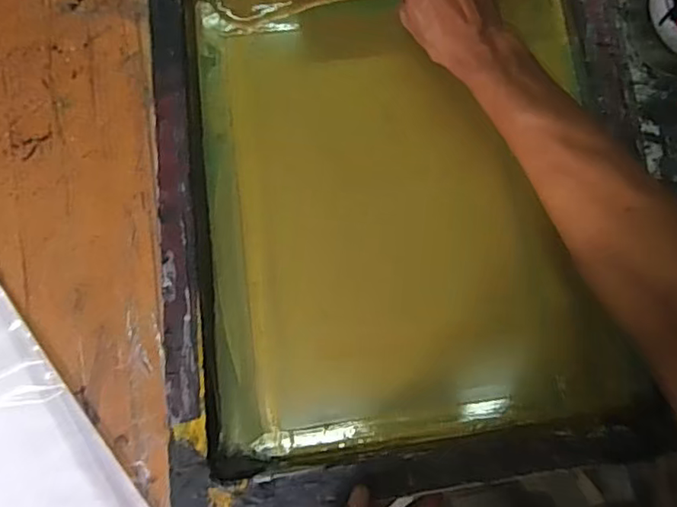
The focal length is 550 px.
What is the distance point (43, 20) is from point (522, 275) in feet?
1.700

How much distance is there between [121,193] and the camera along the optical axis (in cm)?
55.5

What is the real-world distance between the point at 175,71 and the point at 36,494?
405 mm

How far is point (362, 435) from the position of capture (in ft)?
1.554

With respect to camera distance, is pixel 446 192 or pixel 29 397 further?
pixel 29 397

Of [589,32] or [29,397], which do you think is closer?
[589,32]

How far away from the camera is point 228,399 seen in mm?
479

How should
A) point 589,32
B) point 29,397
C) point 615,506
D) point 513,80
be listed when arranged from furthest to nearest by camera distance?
point 29,397 > point 615,506 > point 589,32 > point 513,80

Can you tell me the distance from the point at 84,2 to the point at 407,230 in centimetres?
38.6

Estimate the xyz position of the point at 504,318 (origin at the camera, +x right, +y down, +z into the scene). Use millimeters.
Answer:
(147, 55, 472)

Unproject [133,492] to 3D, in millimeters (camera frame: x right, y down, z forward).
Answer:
(-178, 213, 558)

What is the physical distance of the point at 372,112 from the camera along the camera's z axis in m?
0.501

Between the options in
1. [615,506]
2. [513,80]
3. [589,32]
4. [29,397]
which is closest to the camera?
[513,80]

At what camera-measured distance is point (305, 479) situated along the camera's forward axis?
0.443 meters

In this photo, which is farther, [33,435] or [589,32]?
[33,435]

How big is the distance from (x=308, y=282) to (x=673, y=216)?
301 mm

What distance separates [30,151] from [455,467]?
0.480 m

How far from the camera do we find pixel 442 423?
1.521 feet

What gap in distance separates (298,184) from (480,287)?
0.188 metres

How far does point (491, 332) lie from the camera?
1.559ft

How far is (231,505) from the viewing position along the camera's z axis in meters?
0.446

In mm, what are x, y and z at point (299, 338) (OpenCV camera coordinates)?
(-29, 70, 493)

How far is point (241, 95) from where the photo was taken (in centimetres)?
51.0
